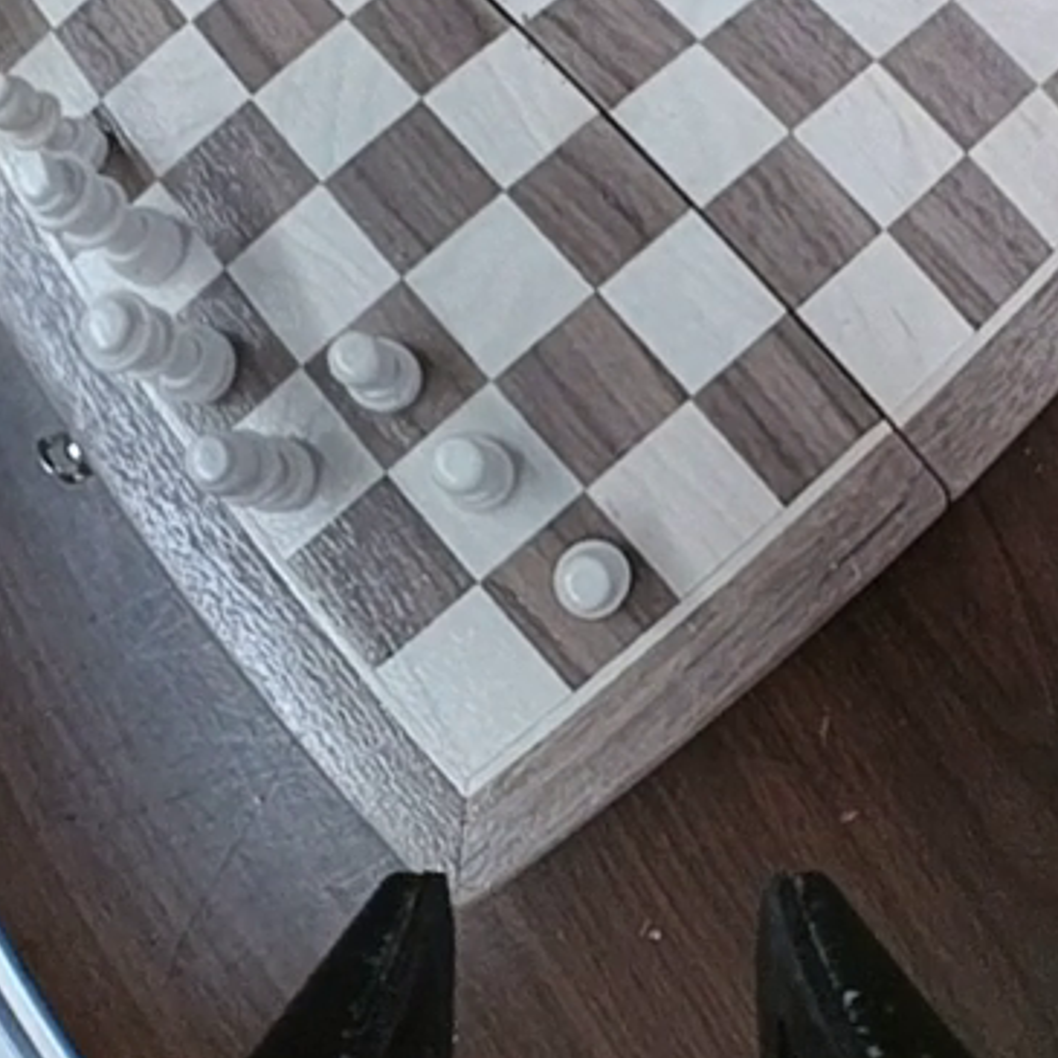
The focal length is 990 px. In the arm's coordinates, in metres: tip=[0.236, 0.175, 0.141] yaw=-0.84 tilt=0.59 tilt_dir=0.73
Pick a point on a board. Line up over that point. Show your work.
Board: at (642, 65)
Where the gripper would land: (606, 748)
Error right in the picture ≈ 0.012 m
Error up in the picture ≈ 0.149 m
Picture right, in the arm's axes = (cos(yaw), sin(yaw)) = (cos(-0.84), sin(-0.84)) = (0.667, -0.745)
Picture up, in the arm's axes = (-sin(yaw), cos(yaw)) = (0.745, 0.667)
Move = error right * picture right + error up * picture up = 0.012 * (0.667, -0.745) + 0.149 * (0.745, 0.667) = (0.119, 0.090) m
Target = tip + move = (0.236, 0.175) + (0.119, 0.090) = (0.355, 0.265) m
Distance to move = sqrt(0.119^2 + 0.090^2) = 0.149 m
Lined up already (within 0.02 m)? 0.149 >= 0.02, so no
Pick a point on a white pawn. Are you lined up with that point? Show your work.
White pawn: at (126, 334)
Where the gripper would land: (606, 748)
Error right in the picture ≈ -0.085 m
Error up in the picture ≈ 0.079 m
Picture right, in the arm's axes = (cos(yaw), sin(yaw)) = (cos(-0.84), sin(-0.84)) = (0.667, -0.745)
Picture up, in the arm's axes = (-sin(yaw), cos(yaw)) = (0.745, 0.667)
Move = error right * picture right + error up * picture up = -0.085 * (0.667, -0.745) + 0.079 * (0.745, 0.667) = (0.002, 0.116) m
Target = tip + move = (0.236, 0.175) + (0.002, 0.116) = (0.238, 0.291) m
Distance to move = sqrt(0.002^2 + 0.116^2) = 0.116 m
Lined up (within 0.02 m)? 0.116 >= 0.02, so no
